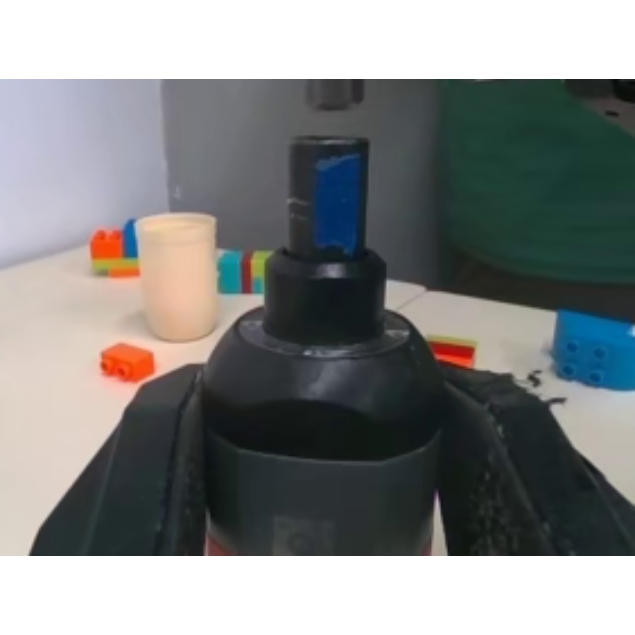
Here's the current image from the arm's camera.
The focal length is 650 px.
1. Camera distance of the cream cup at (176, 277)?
478 mm, roughly.
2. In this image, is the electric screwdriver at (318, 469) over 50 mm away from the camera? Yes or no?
yes
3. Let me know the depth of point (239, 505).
Maybe 84 mm.
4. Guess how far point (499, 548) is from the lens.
Point (499, 548) sits about 72 mm away.
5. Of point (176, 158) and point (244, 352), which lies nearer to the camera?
The closer one is point (244, 352).
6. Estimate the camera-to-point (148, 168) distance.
Maybe 908 mm.
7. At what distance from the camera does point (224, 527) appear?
The depth is 88 mm.
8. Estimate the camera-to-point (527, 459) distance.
I'd estimate 71 mm.
